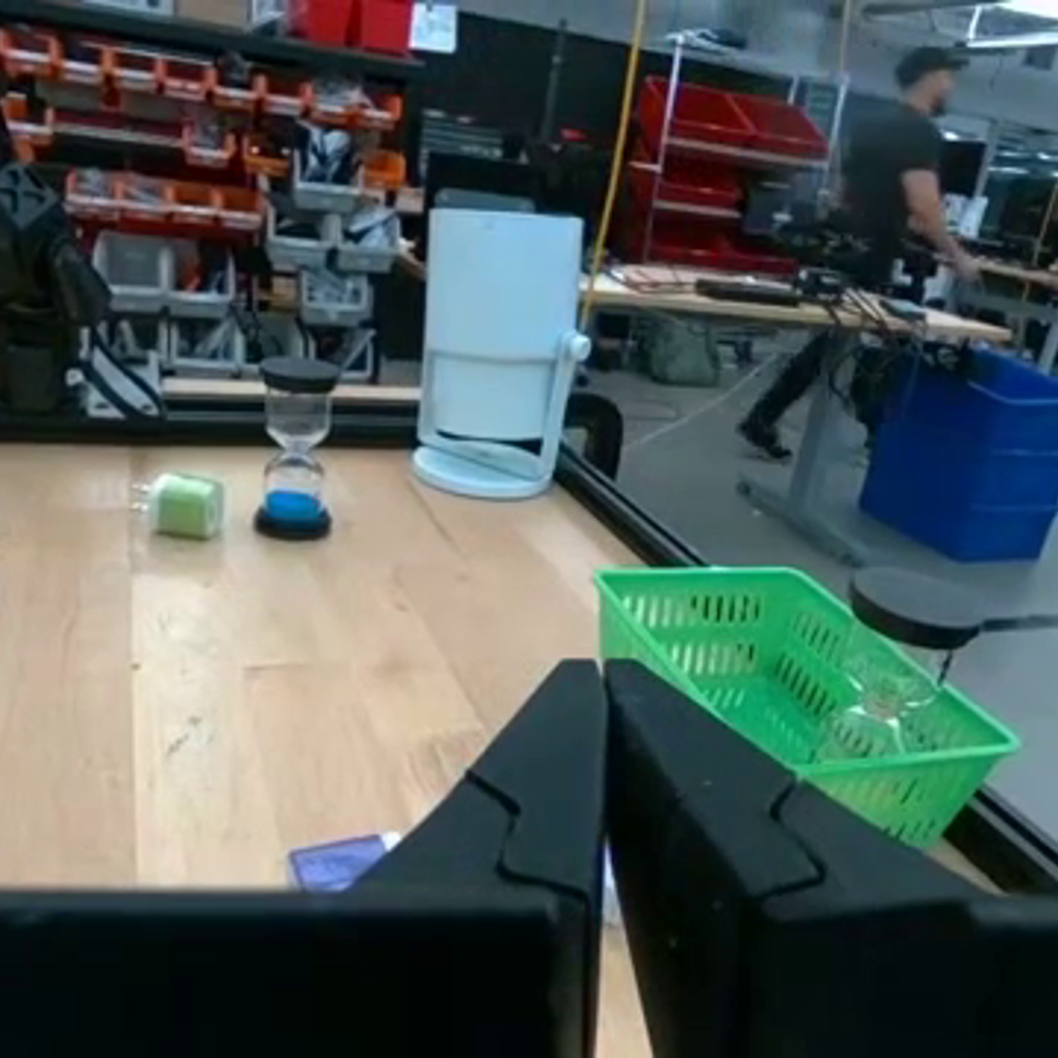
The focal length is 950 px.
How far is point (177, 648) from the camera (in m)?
0.44
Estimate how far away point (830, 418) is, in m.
2.87
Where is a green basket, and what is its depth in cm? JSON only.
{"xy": [809, 674], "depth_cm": 44.0}
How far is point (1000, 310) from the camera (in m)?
4.74
